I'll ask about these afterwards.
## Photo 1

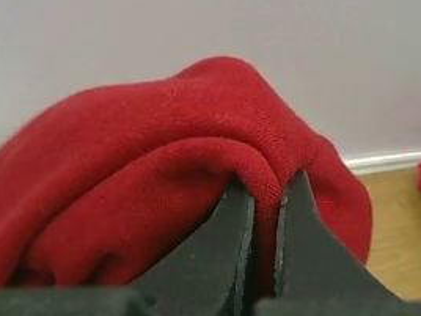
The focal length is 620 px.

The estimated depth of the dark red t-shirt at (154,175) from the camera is 0.13 m.
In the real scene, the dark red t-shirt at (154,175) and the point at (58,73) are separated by 0.51 m, point to point.
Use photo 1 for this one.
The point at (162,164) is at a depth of 0.13 m.
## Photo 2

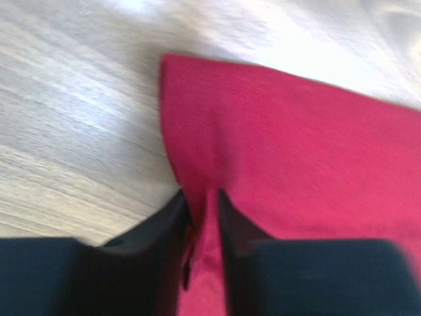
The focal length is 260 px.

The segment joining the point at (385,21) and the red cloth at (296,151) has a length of 0.08 m.
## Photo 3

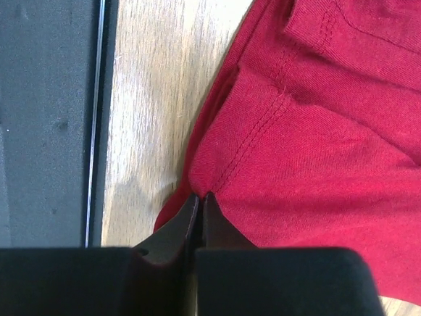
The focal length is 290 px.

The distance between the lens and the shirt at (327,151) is 0.16 m.
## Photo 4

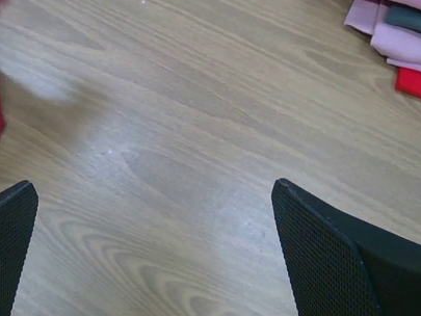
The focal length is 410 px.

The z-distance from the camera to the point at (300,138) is 0.32 m.
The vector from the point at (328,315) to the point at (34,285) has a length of 0.24 m.
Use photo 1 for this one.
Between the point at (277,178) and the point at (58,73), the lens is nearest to the point at (277,178).
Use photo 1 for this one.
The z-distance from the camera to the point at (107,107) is 0.14 m.
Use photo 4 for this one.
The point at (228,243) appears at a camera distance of 0.30 m.
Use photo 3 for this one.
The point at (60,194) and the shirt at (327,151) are 0.15 m apart.
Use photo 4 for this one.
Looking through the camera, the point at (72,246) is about 0.29 m away.
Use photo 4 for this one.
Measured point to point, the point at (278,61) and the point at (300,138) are 0.06 m apart.
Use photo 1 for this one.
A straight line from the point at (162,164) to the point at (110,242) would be 0.02 m long.
